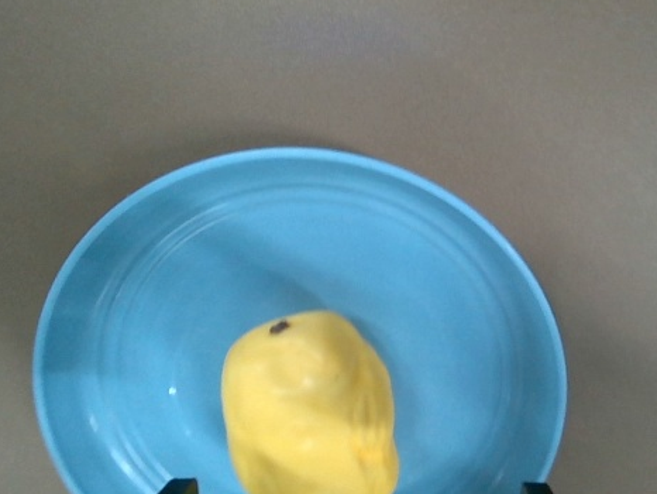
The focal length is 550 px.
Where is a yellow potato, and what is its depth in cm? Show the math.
Location: (308, 405)
Edge pixels: (227, 436), (394, 412)
Size in the image = √((394 - 227)² + (436 - 412)²) = 169 px
True size ≈ 5.8 cm
Depth = focal length · true size / size in the image = 550 · 5.8 / 169 = 18.9 cm
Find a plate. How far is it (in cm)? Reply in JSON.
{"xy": [238, 240], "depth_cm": 20.1}
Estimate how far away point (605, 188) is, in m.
0.207
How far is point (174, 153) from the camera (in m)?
0.198
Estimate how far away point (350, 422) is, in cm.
17.8
